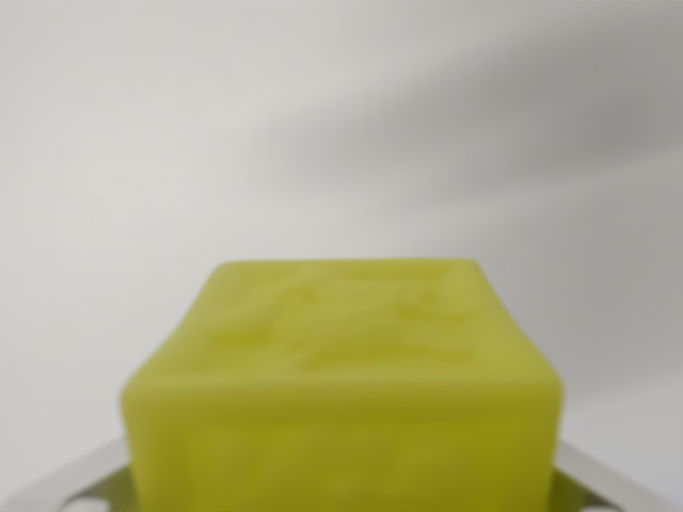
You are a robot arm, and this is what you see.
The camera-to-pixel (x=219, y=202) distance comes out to 13.2 inches.
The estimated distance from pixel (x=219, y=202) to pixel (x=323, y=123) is 3.2 inches.
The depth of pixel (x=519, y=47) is 12.2 inches.
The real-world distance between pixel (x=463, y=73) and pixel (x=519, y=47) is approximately 1.3 inches.
